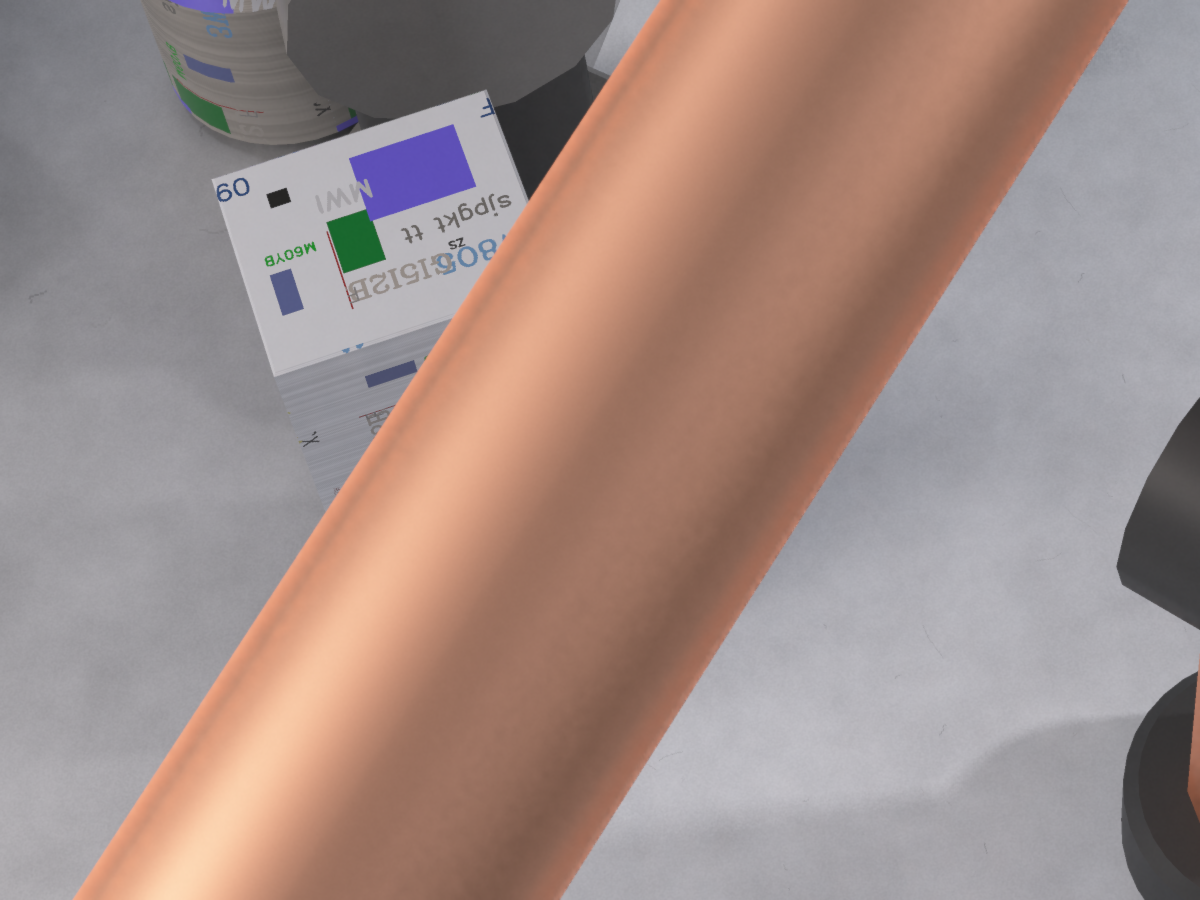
<question>What's the z-distance of the point at (409, 111) from the camera (millimeters)? Just the number.</question>
<answer>898</answer>
<question>How far into the scene is the point at (1054, 1), counting from the camera (millimeters)? Just the number.</question>
<answer>390</answer>
<question>Say how far the point at (1054, 1) is from the point at (409, 111). Answer in millimeters. Just the number.</question>
<answer>520</answer>
<question>Depth check: is the point at (390, 491) in front of the point at (1155, 882) from the camera's point of view? (yes/no)</question>
<answer>yes</answer>
